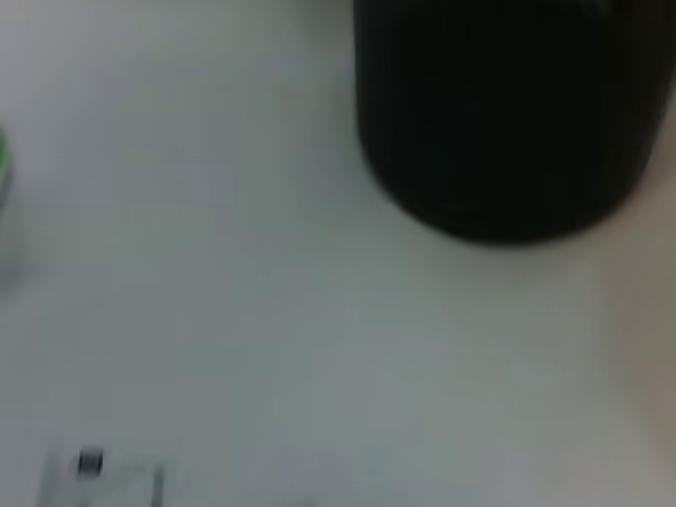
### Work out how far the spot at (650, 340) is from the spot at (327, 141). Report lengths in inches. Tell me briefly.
Roughly 4.0 inches in a straight line.

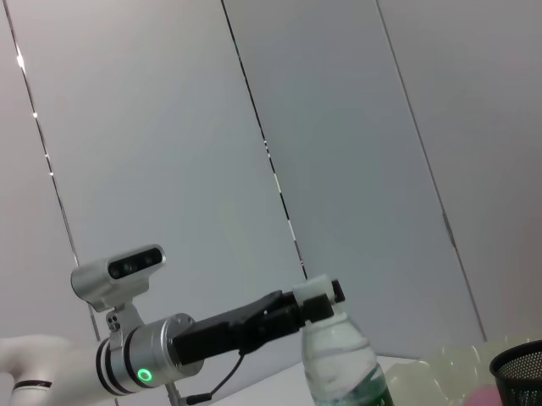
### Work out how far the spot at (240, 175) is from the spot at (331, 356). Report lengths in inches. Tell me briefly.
Roughly 25.0 inches in a straight line.

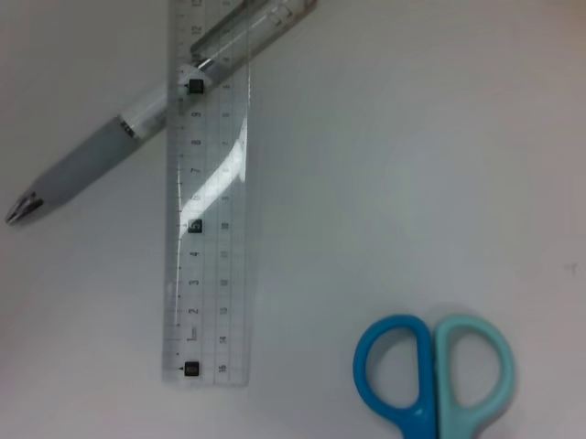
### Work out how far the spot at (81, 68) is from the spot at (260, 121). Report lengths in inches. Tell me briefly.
Roughly 2.8 inches in a straight line.

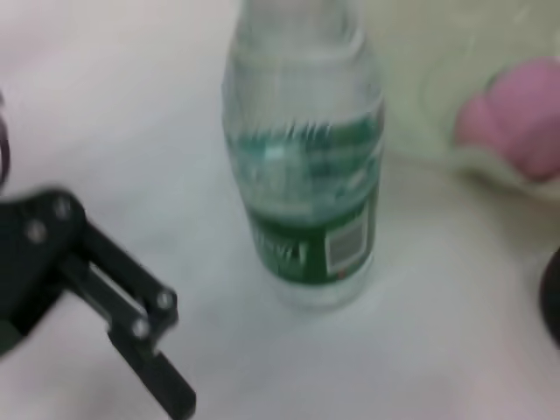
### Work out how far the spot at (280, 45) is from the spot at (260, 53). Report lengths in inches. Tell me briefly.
Roughly 0.4 inches in a straight line.

